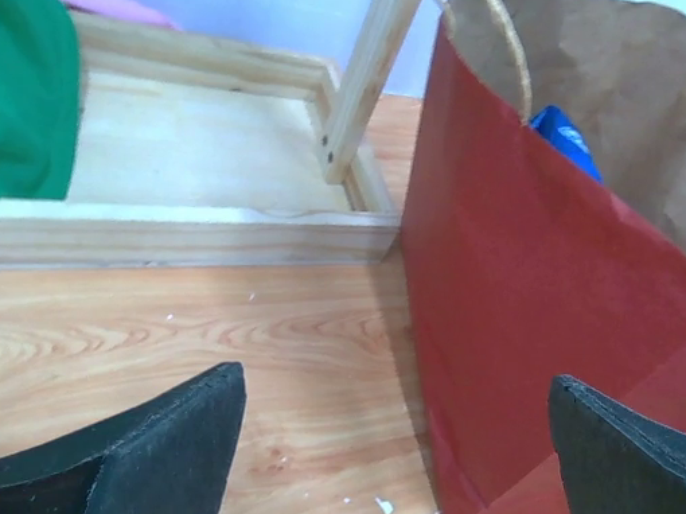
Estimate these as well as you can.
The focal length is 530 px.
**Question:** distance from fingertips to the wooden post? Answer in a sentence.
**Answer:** The straight-line distance between the gripper tips and the wooden post is 0.367 m.

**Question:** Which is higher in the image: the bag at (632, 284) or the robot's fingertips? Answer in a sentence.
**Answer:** The bag at (632, 284) is higher in the image.

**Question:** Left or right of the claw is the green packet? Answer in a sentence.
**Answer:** Horizontally, the green packet is offset from the gripper to the left.

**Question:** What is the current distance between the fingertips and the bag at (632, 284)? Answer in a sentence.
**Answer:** The straight-line distance between the gripper tips and the bag at (632, 284) is 0.122 m.

